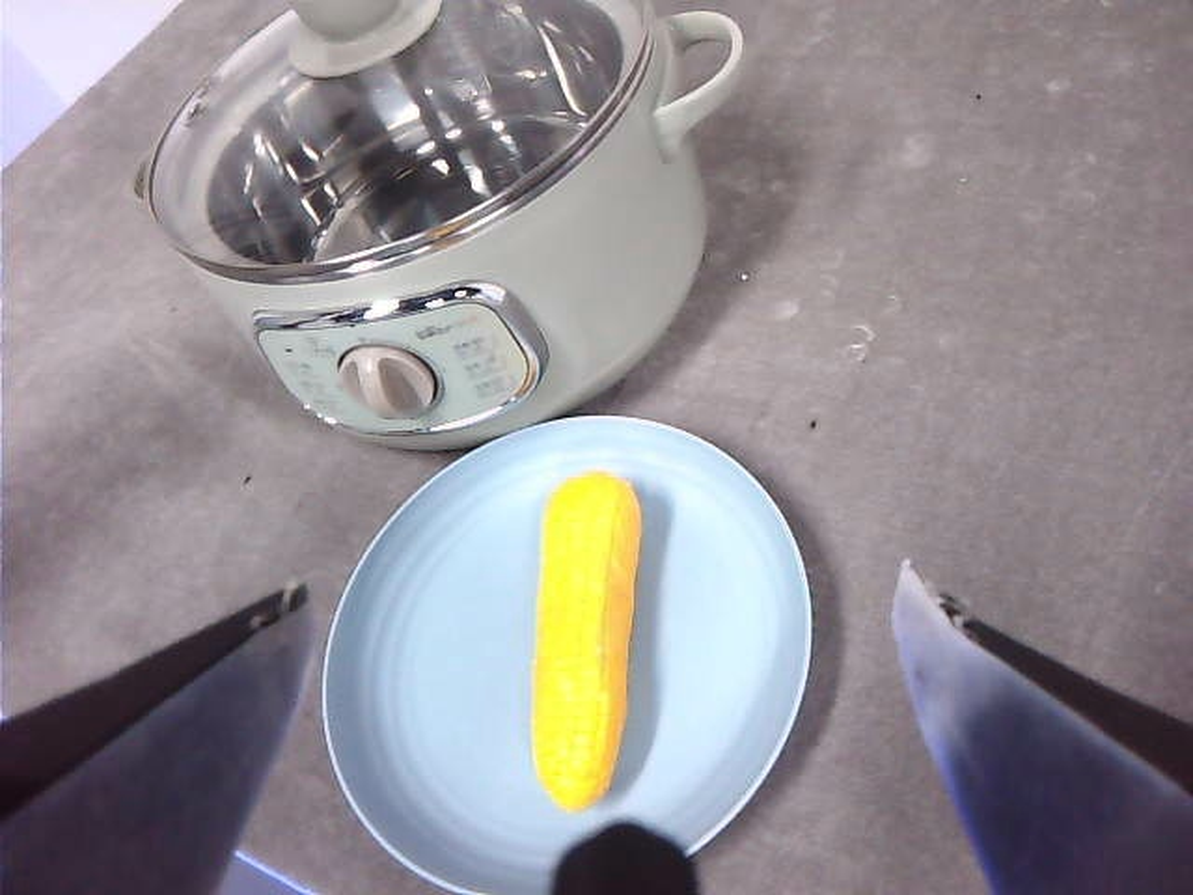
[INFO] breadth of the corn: 3.6 cm
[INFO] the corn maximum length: 13.1 cm
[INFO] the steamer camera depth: 35.2 cm
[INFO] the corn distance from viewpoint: 31.4 cm
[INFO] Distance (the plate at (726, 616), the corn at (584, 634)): 6.1 cm
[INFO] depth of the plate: 33.7 cm
